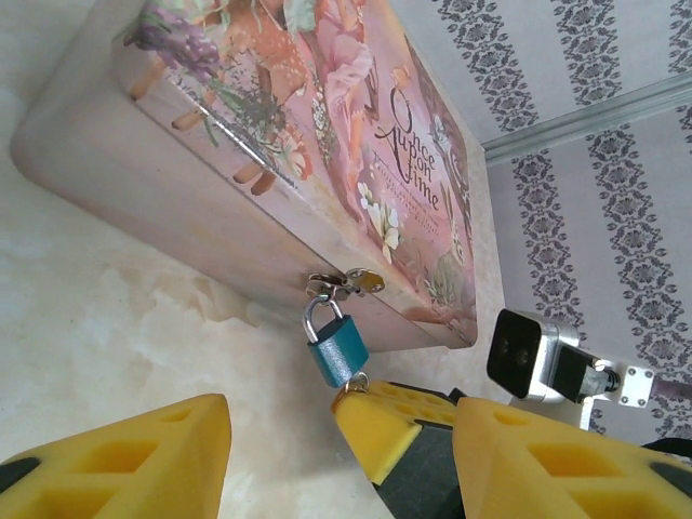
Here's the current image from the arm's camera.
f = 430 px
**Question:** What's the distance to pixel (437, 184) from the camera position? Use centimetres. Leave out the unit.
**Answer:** 26.3

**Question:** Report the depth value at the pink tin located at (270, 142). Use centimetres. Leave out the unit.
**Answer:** 13.2

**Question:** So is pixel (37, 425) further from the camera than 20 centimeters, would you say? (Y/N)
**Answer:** N

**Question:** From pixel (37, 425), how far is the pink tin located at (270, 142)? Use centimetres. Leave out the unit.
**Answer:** 12.0

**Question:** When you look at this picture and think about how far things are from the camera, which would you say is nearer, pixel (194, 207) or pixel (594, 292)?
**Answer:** pixel (194, 207)

